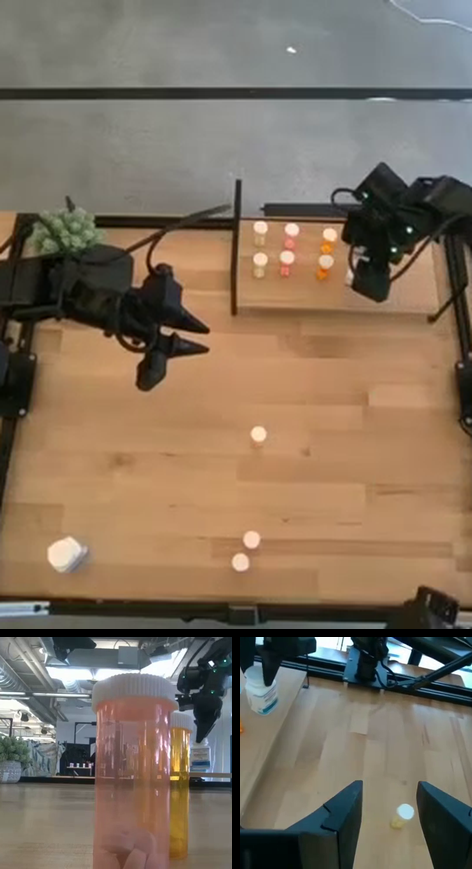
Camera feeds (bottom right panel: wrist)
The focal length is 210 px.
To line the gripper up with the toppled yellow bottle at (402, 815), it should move 3.8 cm to the right and 15.3 cm down.
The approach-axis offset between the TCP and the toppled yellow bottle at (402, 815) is 18.8 cm.
